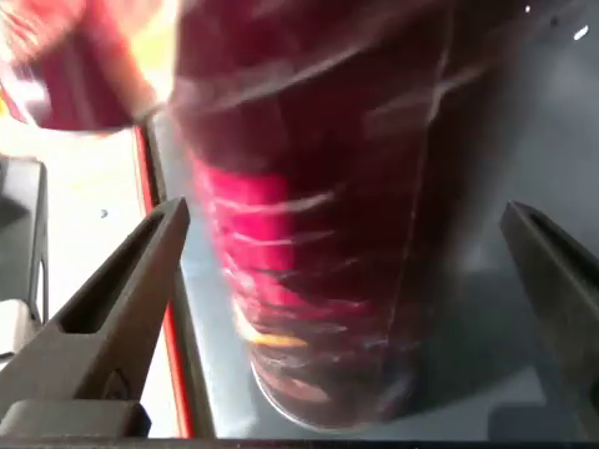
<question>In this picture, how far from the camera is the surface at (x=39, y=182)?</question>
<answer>Its depth is about 44.4 centimetres.</answer>
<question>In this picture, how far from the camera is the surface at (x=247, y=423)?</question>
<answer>Its depth is about 15.7 centimetres.</answer>
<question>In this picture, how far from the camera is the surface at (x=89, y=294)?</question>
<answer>Its depth is about 8.5 centimetres.</answer>
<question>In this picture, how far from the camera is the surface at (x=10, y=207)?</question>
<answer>Its depth is about 41.9 centimetres.</answer>
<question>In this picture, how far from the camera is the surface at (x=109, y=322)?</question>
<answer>Its depth is about 7.9 centimetres.</answer>
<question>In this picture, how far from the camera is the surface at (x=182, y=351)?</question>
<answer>Its depth is about 17.7 centimetres.</answer>
